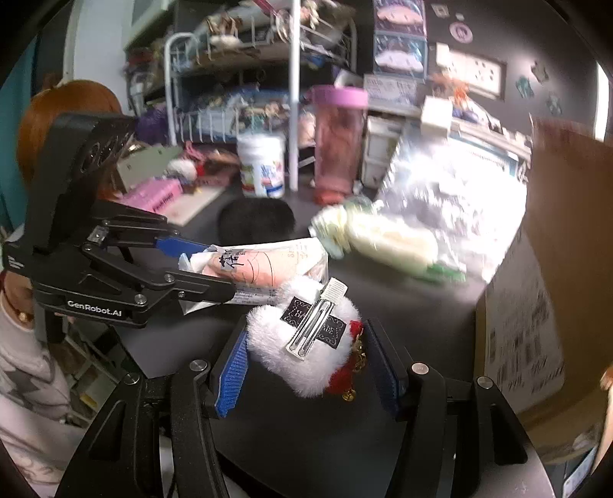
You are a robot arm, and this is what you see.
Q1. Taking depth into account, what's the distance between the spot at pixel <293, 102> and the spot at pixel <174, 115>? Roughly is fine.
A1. It's about 0.36 metres.

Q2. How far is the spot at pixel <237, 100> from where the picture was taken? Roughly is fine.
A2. 0.37 metres from the camera.

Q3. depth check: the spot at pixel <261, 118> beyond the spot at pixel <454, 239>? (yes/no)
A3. Yes.

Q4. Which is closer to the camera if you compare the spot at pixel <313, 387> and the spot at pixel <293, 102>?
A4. The spot at pixel <313, 387> sits closer.

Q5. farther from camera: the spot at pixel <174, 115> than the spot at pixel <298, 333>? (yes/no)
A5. Yes.

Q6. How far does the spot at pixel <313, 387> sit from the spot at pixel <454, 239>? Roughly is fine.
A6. 0.26 metres

